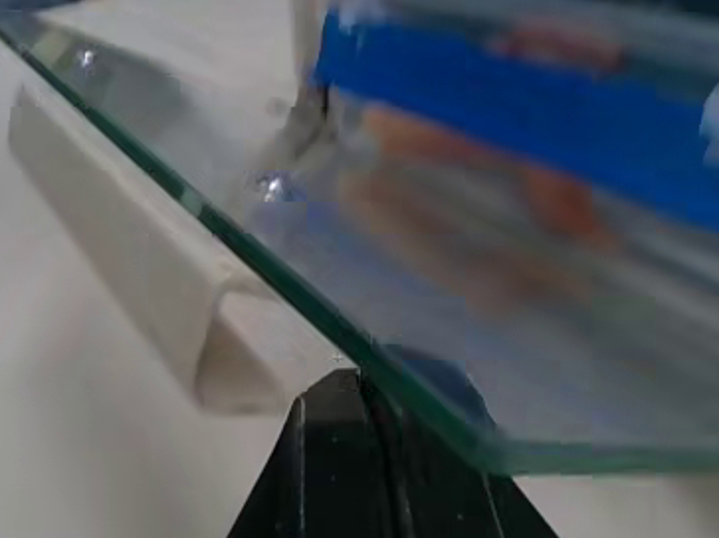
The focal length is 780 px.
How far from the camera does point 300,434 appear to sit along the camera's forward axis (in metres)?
0.07

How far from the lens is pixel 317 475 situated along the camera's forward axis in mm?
67

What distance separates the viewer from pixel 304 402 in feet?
0.25

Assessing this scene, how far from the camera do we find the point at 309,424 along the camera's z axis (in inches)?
2.87

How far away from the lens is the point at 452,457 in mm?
70

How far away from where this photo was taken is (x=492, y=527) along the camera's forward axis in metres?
0.06
